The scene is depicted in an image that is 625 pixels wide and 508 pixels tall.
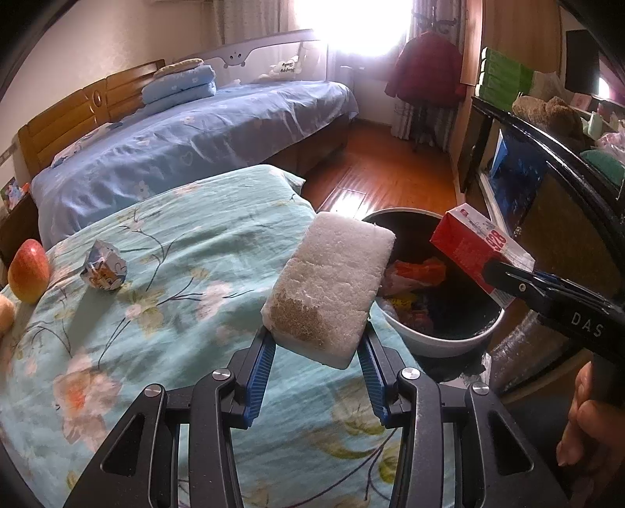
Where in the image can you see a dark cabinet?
(554,203)

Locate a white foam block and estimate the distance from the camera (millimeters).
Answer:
(329, 287), 109 millimeters

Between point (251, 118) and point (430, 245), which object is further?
point (251, 118)

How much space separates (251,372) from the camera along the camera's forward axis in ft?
0.262

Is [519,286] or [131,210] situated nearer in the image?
[519,286]

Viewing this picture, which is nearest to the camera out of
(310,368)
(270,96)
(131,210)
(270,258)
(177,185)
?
(310,368)

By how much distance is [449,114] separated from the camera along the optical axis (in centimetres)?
154.1

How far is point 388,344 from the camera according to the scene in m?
0.153

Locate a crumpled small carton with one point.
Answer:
(103, 265)

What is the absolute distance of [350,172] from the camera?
52.87 inches

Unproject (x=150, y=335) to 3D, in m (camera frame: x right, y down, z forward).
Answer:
(-0.134, 0.055, 0.155)

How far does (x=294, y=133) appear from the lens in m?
0.880

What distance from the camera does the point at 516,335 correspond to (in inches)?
16.98

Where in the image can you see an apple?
(27, 265)

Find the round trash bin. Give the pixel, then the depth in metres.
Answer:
(441, 344), 0.172 metres

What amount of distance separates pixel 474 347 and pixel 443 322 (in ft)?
0.443

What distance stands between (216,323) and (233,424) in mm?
109

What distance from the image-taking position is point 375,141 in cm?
178.0

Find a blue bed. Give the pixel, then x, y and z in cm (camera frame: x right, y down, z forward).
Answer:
(187, 136), at (-32.5, -32.9, 47.5)

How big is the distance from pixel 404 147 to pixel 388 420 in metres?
2.112

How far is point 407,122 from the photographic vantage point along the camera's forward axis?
5.832 ft

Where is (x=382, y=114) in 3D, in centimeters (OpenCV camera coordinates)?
(65.1, -151.1, 195.7)

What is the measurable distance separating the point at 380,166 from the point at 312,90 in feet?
2.202
